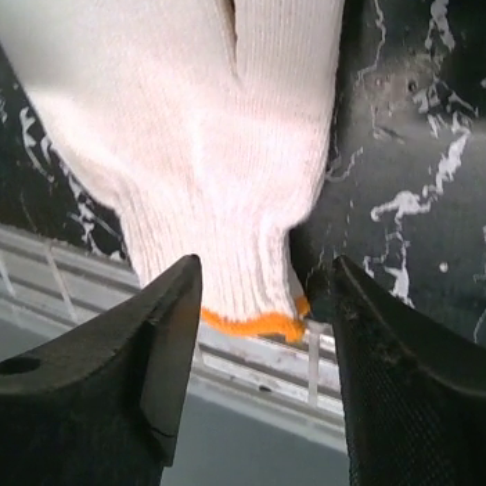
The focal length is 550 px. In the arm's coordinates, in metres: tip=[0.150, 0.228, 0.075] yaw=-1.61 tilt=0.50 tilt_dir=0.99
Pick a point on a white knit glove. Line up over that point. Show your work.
White knit glove: pixel (193, 128)
Where the gripper would land: (328, 180)
Gap right in the image: about -0.051 m
Gap up in the image: about 0.009 m
Image right, in the arm's axes = (cos(yaw), sin(yaw)) = (cos(-1.61), sin(-1.61)) = (-0.039, -0.999)
Image up, in the arm's axes = (-sin(yaw), cos(yaw)) = (0.999, -0.039)
Move = gap right * image right + gap up * image up = -0.051 * (-0.039, -0.999) + 0.009 * (0.999, -0.039) = (0.011, 0.051) m
Target = tip + move = (0.150, 0.228) + (0.011, 0.051) = (0.161, 0.279) m
Distance to move = sqrt(0.011^2 + 0.051^2) = 0.052 m
Already lined up (within 0.02 m)? 0.052 >= 0.02, so no
